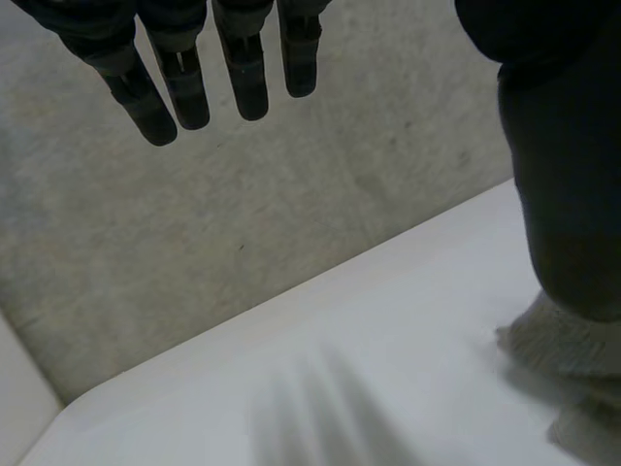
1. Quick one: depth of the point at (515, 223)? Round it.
The point at (515, 223) sits 48 centimetres from the camera.
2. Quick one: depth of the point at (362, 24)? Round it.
The point at (362, 24) sits 62 centimetres from the camera.
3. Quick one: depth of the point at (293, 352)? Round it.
The point at (293, 352) sits 41 centimetres from the camera.
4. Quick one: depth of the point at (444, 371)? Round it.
The point at (444, 371) sits 28 centimetres from the camera.
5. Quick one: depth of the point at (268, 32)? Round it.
The point at (268, 32) sits 59 centimetres from the camera.
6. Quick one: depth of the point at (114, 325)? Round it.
The point at (114, 325) sits 60 centimetres from the camera.
